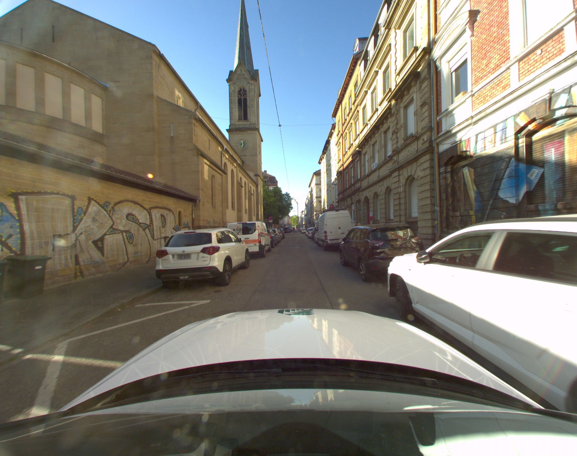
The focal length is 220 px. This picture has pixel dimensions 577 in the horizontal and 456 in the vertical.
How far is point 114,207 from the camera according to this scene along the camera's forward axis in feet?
25.6

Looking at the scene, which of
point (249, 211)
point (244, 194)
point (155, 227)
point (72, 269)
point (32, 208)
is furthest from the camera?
point (249, 211)

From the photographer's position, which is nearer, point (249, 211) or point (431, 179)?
point (431, 179)

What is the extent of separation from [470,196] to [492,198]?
3.94 feet

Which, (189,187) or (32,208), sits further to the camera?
(189,187)

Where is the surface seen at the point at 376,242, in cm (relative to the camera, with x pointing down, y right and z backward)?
(42, 222, -572)

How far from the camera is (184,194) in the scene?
39.3 ft

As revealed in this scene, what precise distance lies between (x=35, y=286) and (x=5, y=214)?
5.65 feet

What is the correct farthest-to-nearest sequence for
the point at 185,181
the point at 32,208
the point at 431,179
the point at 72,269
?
the point at 185,181, the point at 431,179, the point at 72,269, the point at 32,208

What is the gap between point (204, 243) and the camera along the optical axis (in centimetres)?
555

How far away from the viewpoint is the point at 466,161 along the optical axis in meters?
7.74

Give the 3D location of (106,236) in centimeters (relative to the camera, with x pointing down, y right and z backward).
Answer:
(33, -642, -745)

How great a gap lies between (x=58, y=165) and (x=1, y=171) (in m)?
1.28

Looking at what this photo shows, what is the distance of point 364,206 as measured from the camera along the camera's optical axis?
18457mm

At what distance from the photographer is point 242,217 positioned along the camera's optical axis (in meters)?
25.3

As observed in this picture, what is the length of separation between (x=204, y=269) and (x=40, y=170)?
4.95 m

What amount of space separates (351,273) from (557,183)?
5.41 metres

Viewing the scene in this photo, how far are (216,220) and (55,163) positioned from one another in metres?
11.4

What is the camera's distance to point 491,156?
6.41m

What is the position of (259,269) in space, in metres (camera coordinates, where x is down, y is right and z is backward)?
(1.59, -1.27, -8.21)

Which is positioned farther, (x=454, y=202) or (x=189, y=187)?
(x=189, y=187)

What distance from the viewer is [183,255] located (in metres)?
5.14

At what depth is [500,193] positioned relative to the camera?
20.2ft
